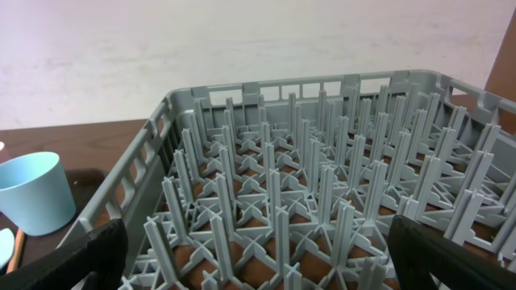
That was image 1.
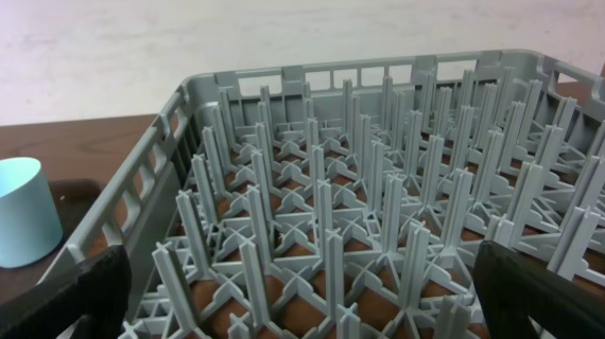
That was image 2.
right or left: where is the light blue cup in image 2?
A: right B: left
B
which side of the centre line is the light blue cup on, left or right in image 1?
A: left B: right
A
